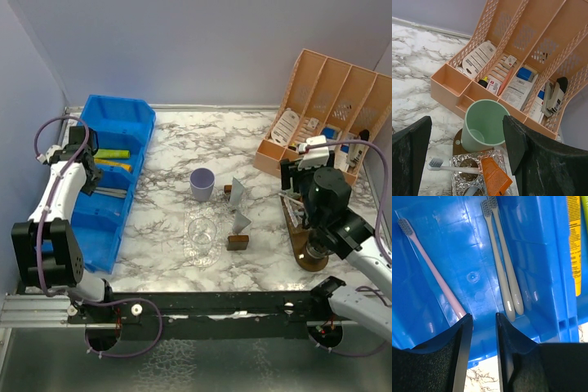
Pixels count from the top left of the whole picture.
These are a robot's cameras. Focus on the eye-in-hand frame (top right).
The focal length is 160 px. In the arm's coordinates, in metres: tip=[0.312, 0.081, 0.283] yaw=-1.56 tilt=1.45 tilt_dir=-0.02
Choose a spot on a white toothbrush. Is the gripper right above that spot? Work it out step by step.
White toothbrush: at (450, 168)
Going straight down, the gripper lands at: (449, 158)
Gap right in the image ≈ 0.000 m
Gap up in the image ≈ -0.022 m
Image right, in the arm's axes = (cos(yaw), sin(yaw)) = (cos(-1.56), sin(-1.56)) = (0.011, -1.000)
Image up, in the arm's axes = (-sin(yaw), cos(yaw)) = (1.000, 0.011)
Move = gap right * image right + gap up * image up = 0.000 * (0.011, -1.000) + (-0.022) * (1.000, 0.011) = (-0.022, 0.000) m
Goal = tip + move = (0.312, 0.081) + (-0.022, 0.000) = (0.290, 0.081) m
Distance to move = sqrt((-0.022)^2 + 0.000^2) = 0.022 m
Lined up (within 0.02 m)? 0.022 >= 0.02, so no
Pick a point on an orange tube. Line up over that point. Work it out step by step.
Orange tube: at (496, 177)
Going straight down, the gripper lands at: (449, 158)
Gap right in the image ≈ 0.072 m
Gap up in the image ≈ -0.036 m
Image right, in the arm's axes = (cos(yaw), sin(yaw)) = (cos(-1.56), sin(-1.56)) = (0.011, -1.000)
Image up, in the arm's axes = (-sin(yaw), cos(yaw)) = (1.000, 0.011)
Move = gap right * image right + gap up * image up = 0.072 * (0.011, -1.000) + (-0.036) * (1.000, 0.011) = (-0.035, -0.072) m
Goal = tip + move = (0.312, 0.081) + (-0.035, -0.072) = (0.277, 0.009) m
Distance to move = sqrt((-0.035)^2 + (-0.072)^2) = 0.080 m
Lined up to begin with (within 0.02 m)? 0.080 >= 0.02, so no
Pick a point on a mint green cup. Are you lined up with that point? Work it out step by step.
Mint green cup: at (483, 124)
Going straight down, the gripper lands at: (449, 158)
Gap right in the image ≈ 0.076 m
Gap up in the image ≈ 0.083 m
Image right, in the arm's axes = (cos(yaw), sin(yaw)) = (cos(-1.56), sin(-1.56)) = (0.011, -1.000)
Image up, in the arm's axes = (-sin(yaw), cos(yaw)) = (1.000, 0.011)
Move = gap right * image right + gap up * image up = 0.076 * (0.011, -1.000) + 0.083 * (1.000, 0.011) = (0.084, -0.075) m
Goal = tip + move = (0.312, 0.081) + (0.084, -0.075) = (0.396, 0.006) m
Distance to move = sqrt(0.084^2 + (-0.075)^2) = 0.113 m
Lined up (within 0.02 m)? 0.113 >= 0.02, so no
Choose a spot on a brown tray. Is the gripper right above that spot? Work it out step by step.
Brown tray: at (457, 143)
Going straight down, the gripper lands at: (449, 158)
Gap right in the image ≈ 0.024 m
Gap up in the image ≈ 0.049 m
Image right, in the arm's axes = (cos(yaw), sin(yaw)) = (cos(-1.56), sin(-1.56)) = (0.011, -1.000)
Image up, in the arm's axes = (-sin(yaw), cos(yaw)) = (1.000, 0.011)
Move = gap right * image right + gap up * image up = 0.024 * (0.011, -1.000) + 0.049 * (1.000, 0.011) = (0.049, -0.023) m
Goal = tip + move = (0.312, 0.081) + (0.049, -0.023) = (0.361, 0.058) m
Distance to move = sqrt(0.049^2 + (-0.023)^2) = 0.054 m
Lined up (within 0.02 m)? 0.054 >= 0.02, so no
